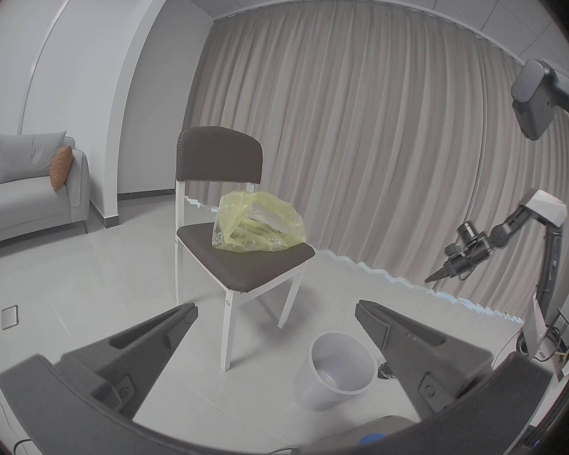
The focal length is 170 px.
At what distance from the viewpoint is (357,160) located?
1.462 m

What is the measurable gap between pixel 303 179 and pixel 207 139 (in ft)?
4.049

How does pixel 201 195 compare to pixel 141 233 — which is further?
pixel 201 195

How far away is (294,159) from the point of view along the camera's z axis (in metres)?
1.656

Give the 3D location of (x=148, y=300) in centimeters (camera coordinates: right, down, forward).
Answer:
(-64.7, 36.1, 65.9)

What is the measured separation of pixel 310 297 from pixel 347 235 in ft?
2.565

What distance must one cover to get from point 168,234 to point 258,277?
1.248 meters

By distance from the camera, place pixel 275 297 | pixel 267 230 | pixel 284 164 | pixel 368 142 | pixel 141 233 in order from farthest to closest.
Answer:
pixel 284 164, pixel 368 142, pixel 141 233, pixel 275 297, pixel 267 230

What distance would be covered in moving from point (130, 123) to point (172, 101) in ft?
2.160

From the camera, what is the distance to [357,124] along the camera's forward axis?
4.451 ft

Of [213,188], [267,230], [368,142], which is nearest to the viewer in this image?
[267,230]

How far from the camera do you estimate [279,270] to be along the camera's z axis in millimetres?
469

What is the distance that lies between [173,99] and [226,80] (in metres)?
0.776

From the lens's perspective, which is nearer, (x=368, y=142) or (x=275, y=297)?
(x=275, y=297)

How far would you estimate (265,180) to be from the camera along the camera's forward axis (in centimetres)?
179.0

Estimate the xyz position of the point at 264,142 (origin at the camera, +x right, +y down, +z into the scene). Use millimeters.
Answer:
(-202, -888, 1691)

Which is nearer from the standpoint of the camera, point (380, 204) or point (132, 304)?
point (132, 304)

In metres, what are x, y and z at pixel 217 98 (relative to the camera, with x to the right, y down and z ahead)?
(-0.791, -1.567, 1.705)

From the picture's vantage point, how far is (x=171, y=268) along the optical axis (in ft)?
3.044

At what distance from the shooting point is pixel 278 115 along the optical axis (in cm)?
159.3

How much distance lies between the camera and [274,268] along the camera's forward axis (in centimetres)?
45.7

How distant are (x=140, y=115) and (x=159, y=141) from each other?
43.6 centimetres

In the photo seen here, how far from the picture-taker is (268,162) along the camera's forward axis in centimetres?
174.3
